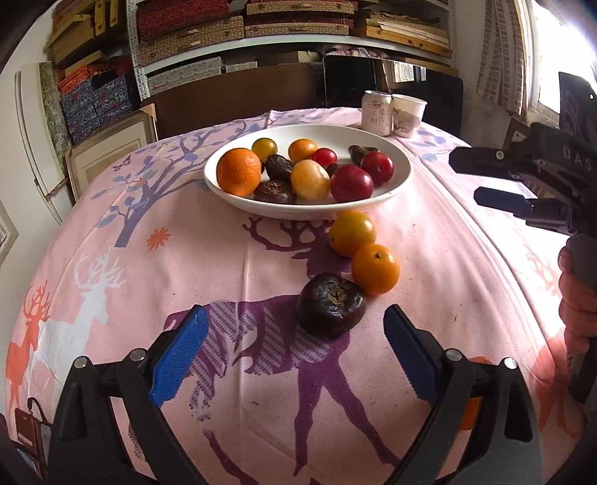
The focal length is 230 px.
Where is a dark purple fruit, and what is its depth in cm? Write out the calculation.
Position in the image: (330, 304)
Edges: (301, 291), (358, 323)
Span in pixels = sqrt((358 - 301)**2 + (323 - 291)**2) = 65 px
Real span ~ 4.1 cm
Distance = focal length * real span / span in pixels = 230 * 4.1 / 65 = 14.5 cm
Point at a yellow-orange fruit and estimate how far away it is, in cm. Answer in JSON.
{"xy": [352, 233], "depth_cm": 16.7}
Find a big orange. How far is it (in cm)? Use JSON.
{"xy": [238, 172], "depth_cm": 18.7}
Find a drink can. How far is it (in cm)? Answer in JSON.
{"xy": [377, 112], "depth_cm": 36.3}
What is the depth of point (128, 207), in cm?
27.4
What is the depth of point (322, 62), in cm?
90.2
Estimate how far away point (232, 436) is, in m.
0.095
